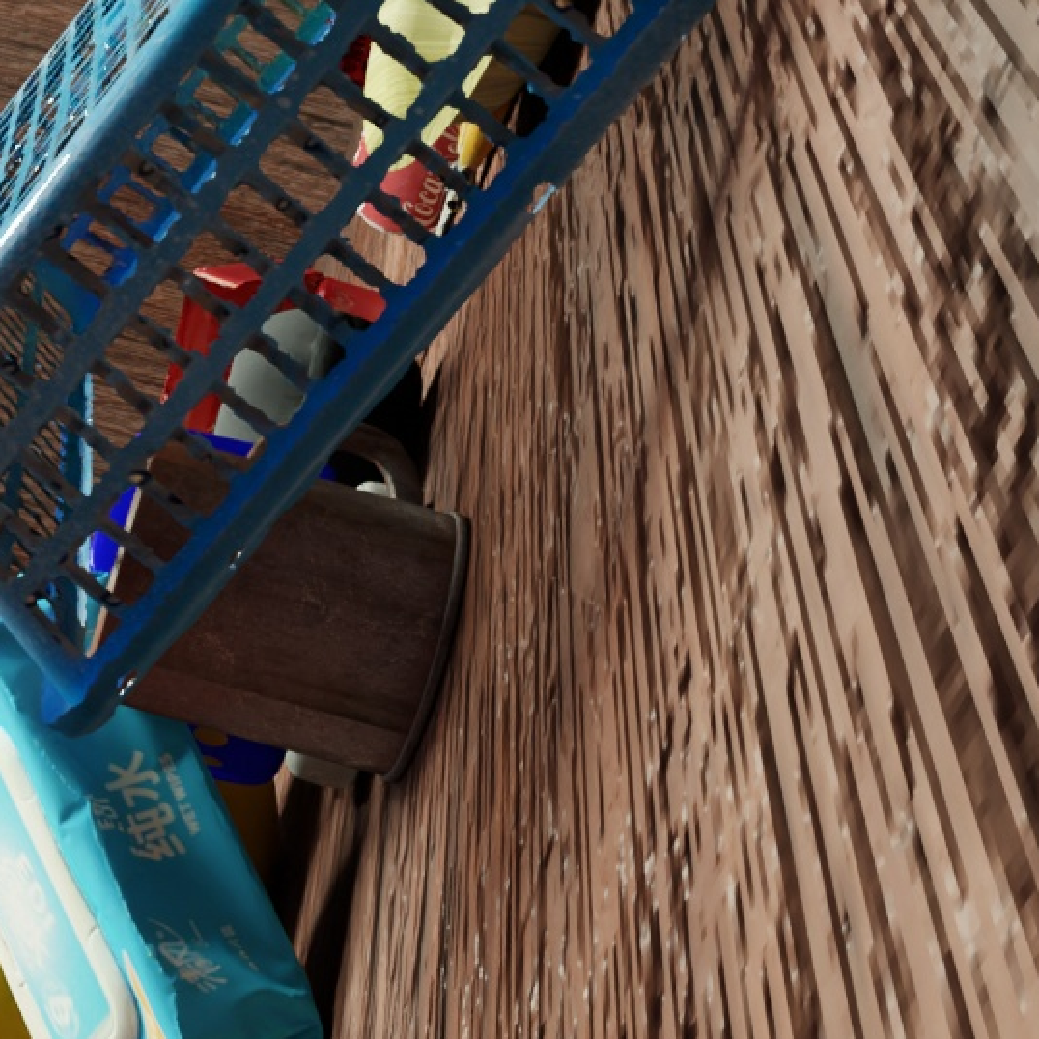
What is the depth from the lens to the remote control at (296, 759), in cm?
65.8
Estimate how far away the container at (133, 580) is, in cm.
69.3
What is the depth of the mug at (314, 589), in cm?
58.0
